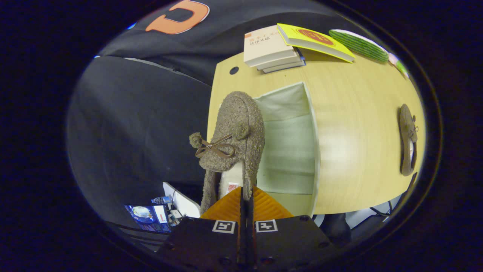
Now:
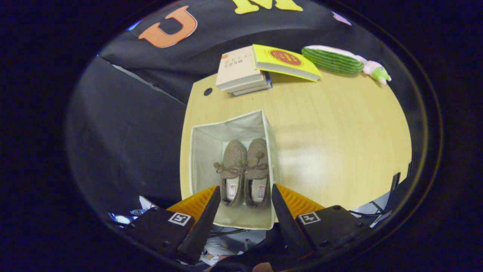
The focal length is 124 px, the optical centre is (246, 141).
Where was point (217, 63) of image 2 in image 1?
[241, 42]
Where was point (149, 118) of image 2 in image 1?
[172, 102]
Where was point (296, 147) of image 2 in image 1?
[337, 131]
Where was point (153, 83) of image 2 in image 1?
[173, 68]
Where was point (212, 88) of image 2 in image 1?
[238, 66]
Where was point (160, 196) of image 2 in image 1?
[185, 181]
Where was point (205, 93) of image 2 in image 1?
[231, 72]
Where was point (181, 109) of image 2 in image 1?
[205, 91]
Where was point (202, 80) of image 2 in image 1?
[226, 60]
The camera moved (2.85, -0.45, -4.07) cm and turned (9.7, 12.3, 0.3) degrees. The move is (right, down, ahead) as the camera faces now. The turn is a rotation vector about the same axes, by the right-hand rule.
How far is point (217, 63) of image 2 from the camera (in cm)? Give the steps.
Match in image 1: (241, 42)
Lens distortion: too large to triangulate
Estimated depth: about 58.5 cm
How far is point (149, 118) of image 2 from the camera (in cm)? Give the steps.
Match in image 1: (172, 102)
Lens distortion: too large to triangulate
Estimated depth: about 66.3 cm
